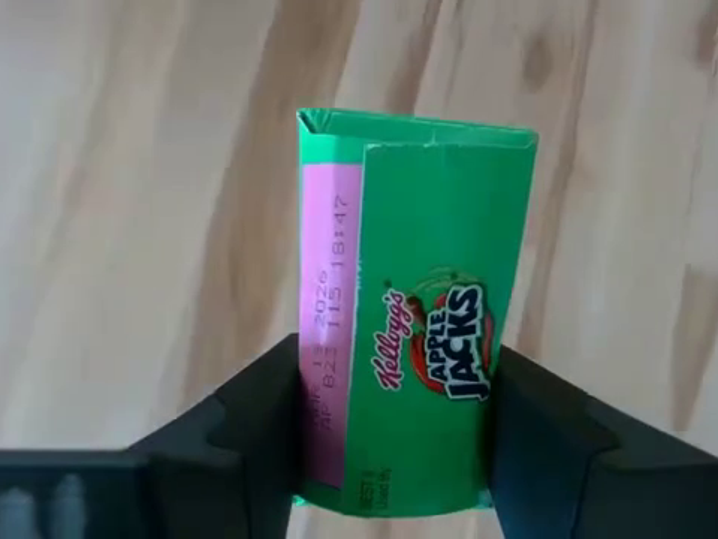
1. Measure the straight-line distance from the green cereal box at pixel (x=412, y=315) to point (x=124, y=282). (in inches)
7.9
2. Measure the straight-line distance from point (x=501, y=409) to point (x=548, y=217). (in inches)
8.7
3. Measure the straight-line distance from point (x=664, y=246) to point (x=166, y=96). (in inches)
11.7
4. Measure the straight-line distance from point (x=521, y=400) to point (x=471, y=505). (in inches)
1.0
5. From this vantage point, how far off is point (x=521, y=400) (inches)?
3.0
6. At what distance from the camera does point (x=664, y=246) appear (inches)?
11.5
